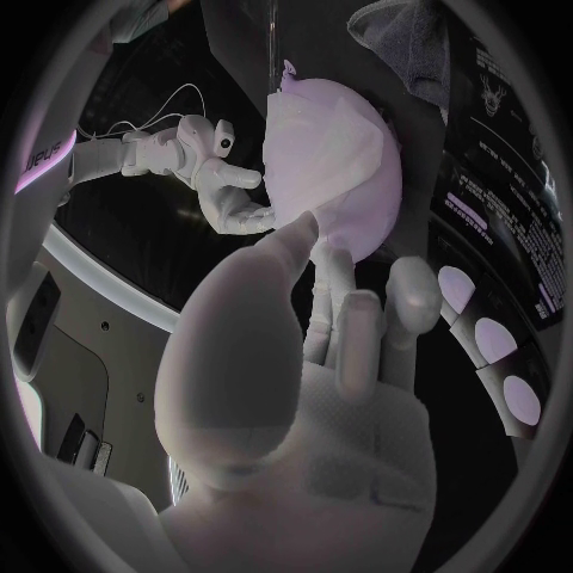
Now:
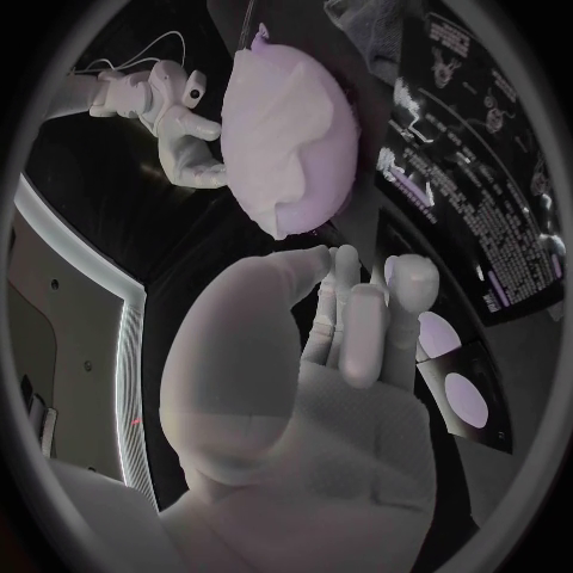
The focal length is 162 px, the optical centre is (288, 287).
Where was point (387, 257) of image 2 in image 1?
[440, 268]
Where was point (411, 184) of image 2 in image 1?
[468, 209]
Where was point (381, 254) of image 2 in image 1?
[434, 266]
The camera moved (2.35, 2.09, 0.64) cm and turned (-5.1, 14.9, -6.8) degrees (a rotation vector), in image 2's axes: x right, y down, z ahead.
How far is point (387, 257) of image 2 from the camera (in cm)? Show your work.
Same point in image 1: (440, 268)
Lens distortion: too large to triangulate
Depth by eye: about 22.4 cm
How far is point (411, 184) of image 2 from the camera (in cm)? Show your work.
Same point in image 1: (468, 209)
Lens distortion: too large to triangulate
Depth by eye: about 8.3 cm
